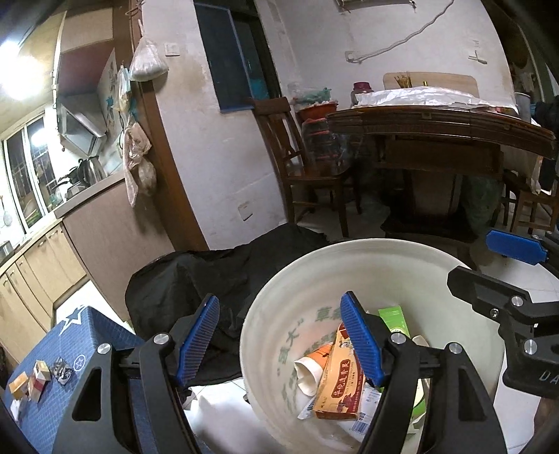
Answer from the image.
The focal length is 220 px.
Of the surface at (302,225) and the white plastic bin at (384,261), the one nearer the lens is the white plastic bin at (384,261).
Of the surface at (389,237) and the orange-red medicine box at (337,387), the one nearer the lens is the orange-red medicine box at (337,387).
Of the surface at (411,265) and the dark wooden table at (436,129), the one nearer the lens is the surface at (411,265).
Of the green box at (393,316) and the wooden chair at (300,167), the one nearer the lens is the green box.
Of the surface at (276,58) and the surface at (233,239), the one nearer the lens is the surface at (233,239).
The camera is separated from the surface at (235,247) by 1.153 m.
